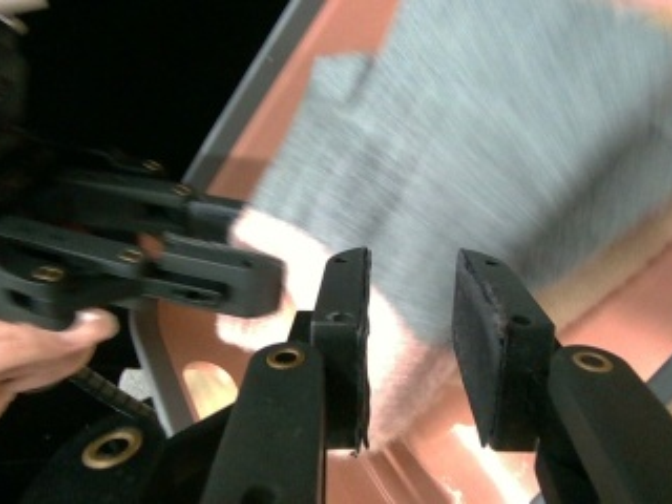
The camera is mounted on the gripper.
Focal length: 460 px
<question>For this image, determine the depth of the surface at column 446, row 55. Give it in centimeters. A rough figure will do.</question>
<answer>Approximately 12 cm.</answer>
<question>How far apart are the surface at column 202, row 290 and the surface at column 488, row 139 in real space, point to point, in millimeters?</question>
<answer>Estimated: 96 mm.</answer>
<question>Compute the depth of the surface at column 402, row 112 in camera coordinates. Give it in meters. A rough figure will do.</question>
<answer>It's 0.13 m away.</answer>
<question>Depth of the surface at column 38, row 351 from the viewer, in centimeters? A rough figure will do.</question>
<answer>It's about 16 cm away.</answer>
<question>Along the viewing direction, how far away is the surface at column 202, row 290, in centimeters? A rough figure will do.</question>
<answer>Approximately 15 cm.</answer>
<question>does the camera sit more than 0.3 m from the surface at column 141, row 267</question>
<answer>nope</answer>
